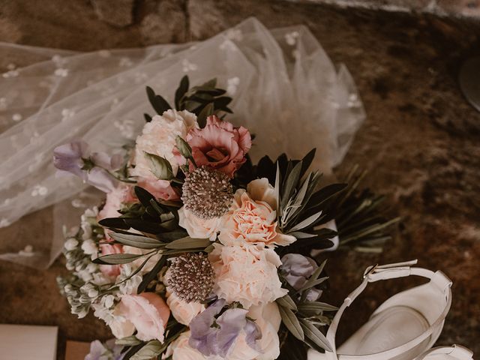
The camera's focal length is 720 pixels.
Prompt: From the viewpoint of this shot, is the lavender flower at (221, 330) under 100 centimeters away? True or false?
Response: True

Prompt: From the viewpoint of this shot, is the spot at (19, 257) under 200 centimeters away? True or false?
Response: True

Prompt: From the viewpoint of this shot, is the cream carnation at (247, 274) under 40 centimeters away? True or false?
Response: False

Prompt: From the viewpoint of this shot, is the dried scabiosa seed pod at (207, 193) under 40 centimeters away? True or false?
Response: False

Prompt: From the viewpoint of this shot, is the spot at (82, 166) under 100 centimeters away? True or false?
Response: True

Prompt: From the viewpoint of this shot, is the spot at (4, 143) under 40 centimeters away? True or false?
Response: False

